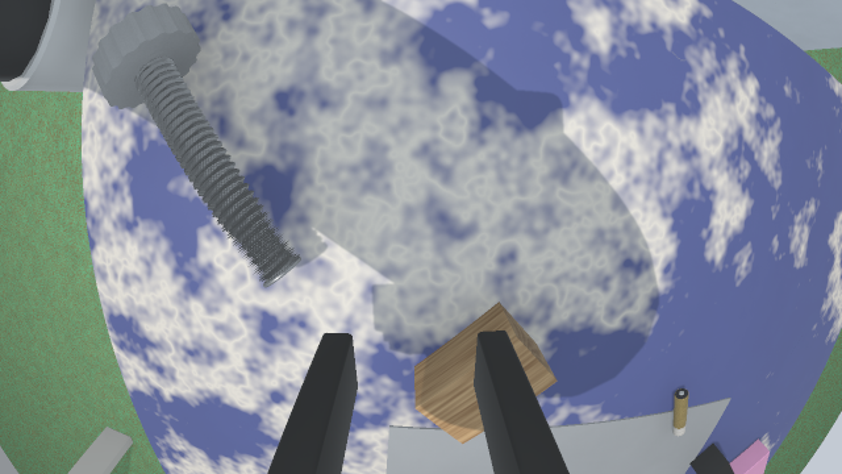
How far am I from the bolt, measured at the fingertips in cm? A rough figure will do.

12

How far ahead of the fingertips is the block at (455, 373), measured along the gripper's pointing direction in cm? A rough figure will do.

2

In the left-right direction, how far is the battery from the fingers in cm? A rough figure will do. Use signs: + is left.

-18

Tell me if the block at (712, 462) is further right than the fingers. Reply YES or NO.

YES

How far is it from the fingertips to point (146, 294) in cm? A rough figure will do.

16

